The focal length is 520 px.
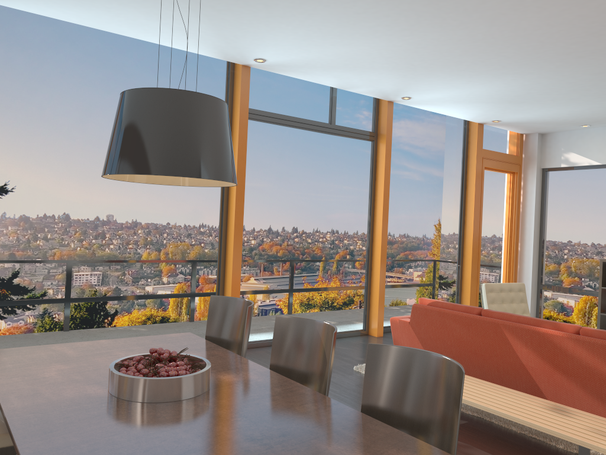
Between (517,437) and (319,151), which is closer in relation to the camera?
(517,437)

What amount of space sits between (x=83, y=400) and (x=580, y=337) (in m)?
2.99

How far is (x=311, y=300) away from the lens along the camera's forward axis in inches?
259

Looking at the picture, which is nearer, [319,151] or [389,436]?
[389,436]

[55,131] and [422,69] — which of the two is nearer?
[55,131]

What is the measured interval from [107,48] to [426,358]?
4.41 m

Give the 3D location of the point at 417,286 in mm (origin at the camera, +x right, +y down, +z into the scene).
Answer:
(1681, 932, 7705)

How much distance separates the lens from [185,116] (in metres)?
2.04

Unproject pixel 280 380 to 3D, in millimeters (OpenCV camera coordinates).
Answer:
(-103, 735, 2447)

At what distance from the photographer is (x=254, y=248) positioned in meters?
6.06

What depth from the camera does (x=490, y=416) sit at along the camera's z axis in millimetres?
4061

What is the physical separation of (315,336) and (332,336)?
0.54 feet

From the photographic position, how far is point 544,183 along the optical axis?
8.77m

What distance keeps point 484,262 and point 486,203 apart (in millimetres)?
948

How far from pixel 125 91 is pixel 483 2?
9.59 ft

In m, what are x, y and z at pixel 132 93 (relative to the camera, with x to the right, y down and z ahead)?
(-0.67, -0.51, 2.07)

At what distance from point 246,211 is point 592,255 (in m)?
5.60

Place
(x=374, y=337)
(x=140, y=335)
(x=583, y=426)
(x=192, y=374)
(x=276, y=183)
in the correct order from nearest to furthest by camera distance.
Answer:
(x=192, y=374) → (x=583, y=426) → (x=140, y=335) → (x=276, y=183) → (x=374, y=337)

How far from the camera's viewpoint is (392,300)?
7402 mm

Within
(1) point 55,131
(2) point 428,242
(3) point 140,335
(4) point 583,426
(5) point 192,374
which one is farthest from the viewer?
(2) point 428,242

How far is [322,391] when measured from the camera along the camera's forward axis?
2466 millimetres

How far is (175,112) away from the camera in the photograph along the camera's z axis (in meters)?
2.03

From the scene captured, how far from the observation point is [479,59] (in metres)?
5.16
